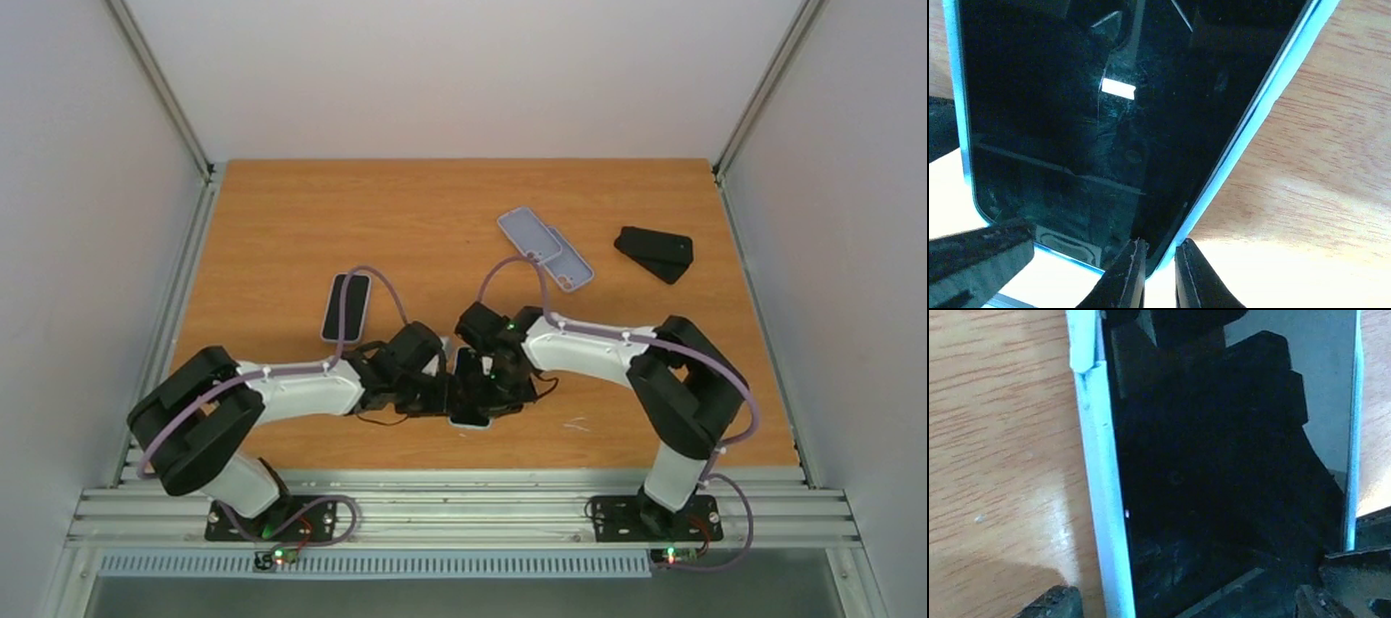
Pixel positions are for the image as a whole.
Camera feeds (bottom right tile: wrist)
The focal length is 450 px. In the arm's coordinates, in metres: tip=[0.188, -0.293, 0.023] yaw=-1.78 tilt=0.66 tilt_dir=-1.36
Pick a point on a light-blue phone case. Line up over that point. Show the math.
Light-blue phone case: pixel (1100, 480)
Going straight down, the gripper lands at: (1171, 599)
Error right in the image ≈ -0.017 m
Error up in the image ≈ 0.030 m
Image right, in the arm's axes = (cos(yaw), sin(yaw)) = (cos(-1.78), sin(-1.78)) = (-0.208, -0.978)
Image up, in the arm's axes = (-sin(yaw), cos(yaw)) = (0.978, -0.208)
Move = error right * image right + error up * image up = -0.017 * (-0.208, -0.978) + 0.030 * (0.978, -0.208) = (0.033, 0.010) m
Target = tip + move = (0.188, -0.293) + (0.033, 0.010) = (0.221, -0.283) m
Distance to move = sqrt(0.033^2 + 0.010^2) = 0.034 m
Lined up before moving (within 0.02 m)? 0.034 >= 0.02, so no
